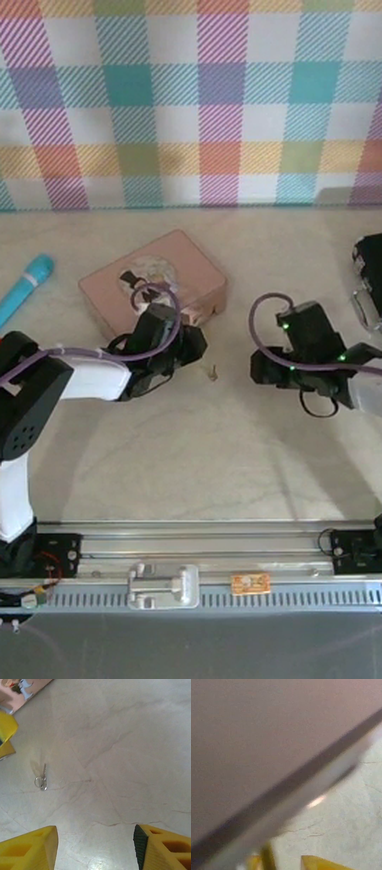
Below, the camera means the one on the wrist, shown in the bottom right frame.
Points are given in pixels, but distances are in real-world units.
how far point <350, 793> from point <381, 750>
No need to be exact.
Around 6 cm.

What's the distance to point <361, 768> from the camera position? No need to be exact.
Around 18 cm.

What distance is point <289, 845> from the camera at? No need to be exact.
Around 13 cm.

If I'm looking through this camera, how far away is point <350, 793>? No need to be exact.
Around 17 cm.

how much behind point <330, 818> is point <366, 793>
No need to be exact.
Around 3 cm.

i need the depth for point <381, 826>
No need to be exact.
Around 18 cm.

